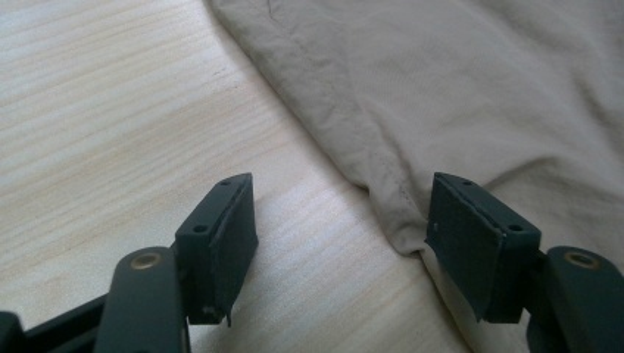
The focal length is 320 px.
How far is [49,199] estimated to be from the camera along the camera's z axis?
111mm

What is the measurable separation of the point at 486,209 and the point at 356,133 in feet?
0.20

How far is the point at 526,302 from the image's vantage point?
0.227 ft

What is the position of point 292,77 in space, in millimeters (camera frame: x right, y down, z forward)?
(-8, -40, 128)

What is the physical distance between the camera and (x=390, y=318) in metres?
0.10

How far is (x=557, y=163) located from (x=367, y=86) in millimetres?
81

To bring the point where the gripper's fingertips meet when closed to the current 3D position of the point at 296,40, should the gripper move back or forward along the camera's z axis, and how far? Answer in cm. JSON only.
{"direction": "forward", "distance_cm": 3.1}

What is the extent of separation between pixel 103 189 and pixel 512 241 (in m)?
0.13

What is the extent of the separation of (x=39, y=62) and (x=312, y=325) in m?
0.15

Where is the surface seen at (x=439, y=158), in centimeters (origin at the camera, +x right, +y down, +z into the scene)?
(4.7, -0.7, 11.8)

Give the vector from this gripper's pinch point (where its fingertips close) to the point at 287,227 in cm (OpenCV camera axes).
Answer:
(-1.8, 1.0, -0.1)

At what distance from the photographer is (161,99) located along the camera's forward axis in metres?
0.13

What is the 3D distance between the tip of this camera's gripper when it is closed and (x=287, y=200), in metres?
0.02

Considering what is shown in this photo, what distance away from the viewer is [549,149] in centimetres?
12.7

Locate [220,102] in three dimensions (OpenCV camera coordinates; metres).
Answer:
(-0.038, -0.031, 0.133)

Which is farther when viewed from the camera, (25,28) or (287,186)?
(25,28)

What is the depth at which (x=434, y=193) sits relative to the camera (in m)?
0.09

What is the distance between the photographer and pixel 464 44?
163 millimetres

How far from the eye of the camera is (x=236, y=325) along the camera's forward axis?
0.10 metres

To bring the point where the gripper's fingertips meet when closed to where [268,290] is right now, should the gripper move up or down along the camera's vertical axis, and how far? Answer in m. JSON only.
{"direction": "down", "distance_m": 0.029}

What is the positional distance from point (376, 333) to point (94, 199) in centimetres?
10.6

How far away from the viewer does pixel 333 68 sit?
0.469 feet

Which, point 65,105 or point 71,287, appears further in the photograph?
point 65,105

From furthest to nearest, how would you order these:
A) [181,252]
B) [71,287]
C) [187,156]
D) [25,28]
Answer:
[25,28] → [187,156] → [71,287] → [181,252]

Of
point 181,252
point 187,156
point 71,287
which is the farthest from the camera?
point 187,156

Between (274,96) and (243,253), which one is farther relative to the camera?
(274,96)

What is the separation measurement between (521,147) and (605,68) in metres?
0.09
